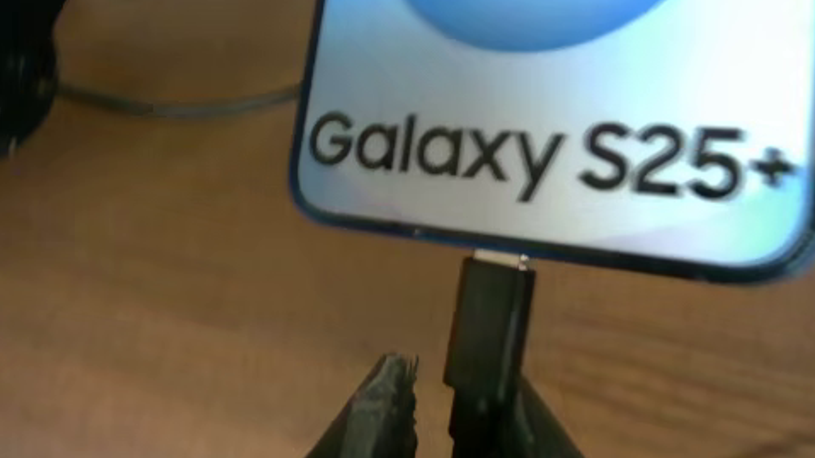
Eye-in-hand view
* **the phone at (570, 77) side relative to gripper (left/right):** right
